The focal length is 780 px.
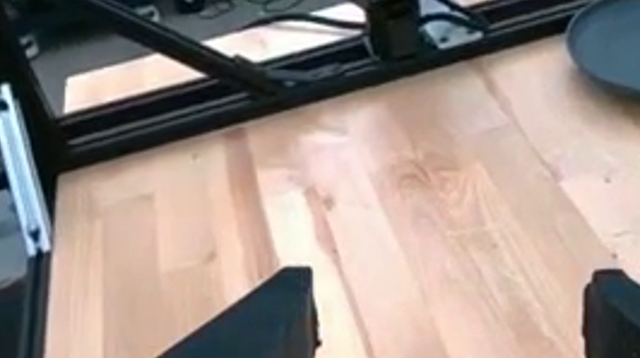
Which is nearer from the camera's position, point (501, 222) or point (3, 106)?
point (501, 222)

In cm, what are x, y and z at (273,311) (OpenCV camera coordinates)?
(-0.5, 1.5, 8.7)

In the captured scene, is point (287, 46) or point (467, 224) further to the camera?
point (287, 46)

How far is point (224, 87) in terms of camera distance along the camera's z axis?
803 mm

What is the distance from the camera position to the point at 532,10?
32.33 inches

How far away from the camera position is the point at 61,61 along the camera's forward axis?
2.747 m

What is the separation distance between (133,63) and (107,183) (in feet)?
0.698

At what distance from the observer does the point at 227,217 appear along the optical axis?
0.678m

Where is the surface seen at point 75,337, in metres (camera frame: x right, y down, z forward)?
(-0.184, 0.120, 0.605)

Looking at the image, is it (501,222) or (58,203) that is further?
(58,203)

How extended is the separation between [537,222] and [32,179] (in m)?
0.434

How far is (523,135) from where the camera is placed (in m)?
0.681

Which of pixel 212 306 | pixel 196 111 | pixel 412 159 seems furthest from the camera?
pixel 196 111

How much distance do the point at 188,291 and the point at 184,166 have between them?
16.4 cm

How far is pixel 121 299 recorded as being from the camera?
627mm

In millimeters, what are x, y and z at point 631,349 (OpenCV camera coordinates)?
(35, 19, 85)

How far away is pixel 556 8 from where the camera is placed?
0.812m

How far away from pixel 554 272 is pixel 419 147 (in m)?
0.189

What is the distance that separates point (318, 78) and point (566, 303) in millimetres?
354

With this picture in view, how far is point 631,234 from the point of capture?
567 millimetres

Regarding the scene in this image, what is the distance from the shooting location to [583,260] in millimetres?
557

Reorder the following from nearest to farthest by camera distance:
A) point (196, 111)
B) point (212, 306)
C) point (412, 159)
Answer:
point (212, 306) → point (412, 159) → point (196, 111)

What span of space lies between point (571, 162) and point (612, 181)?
4.1 cm
